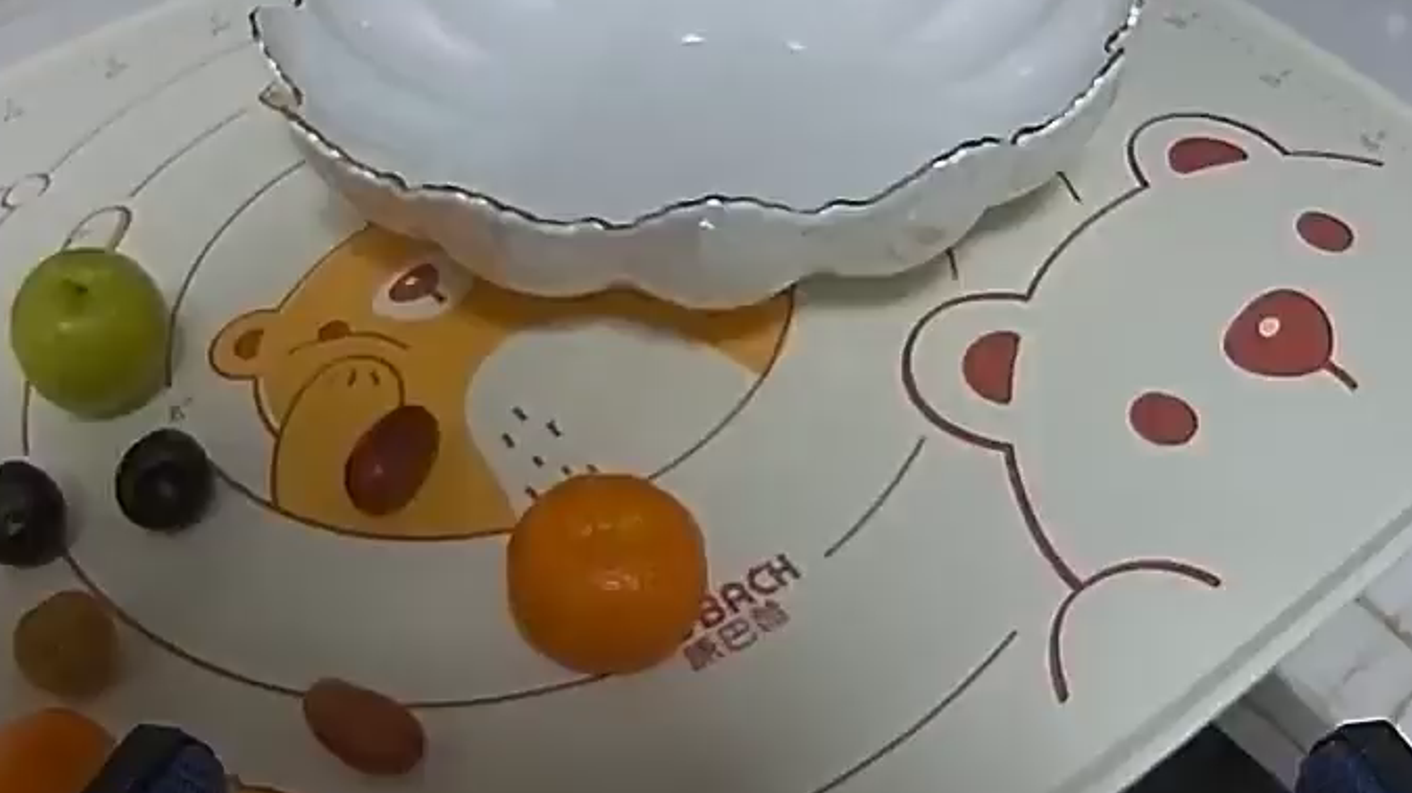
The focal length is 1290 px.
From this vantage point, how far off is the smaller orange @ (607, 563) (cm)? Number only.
28.0

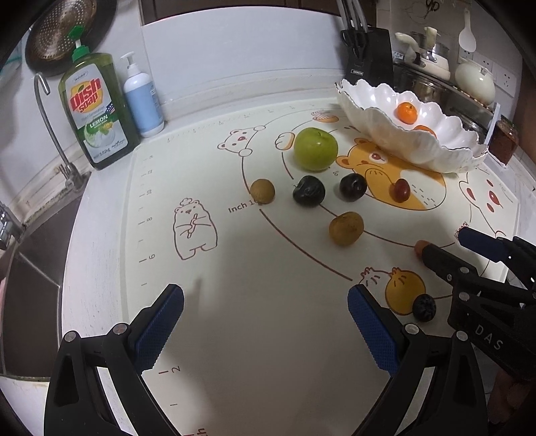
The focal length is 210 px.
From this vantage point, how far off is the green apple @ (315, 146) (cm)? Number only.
19.2

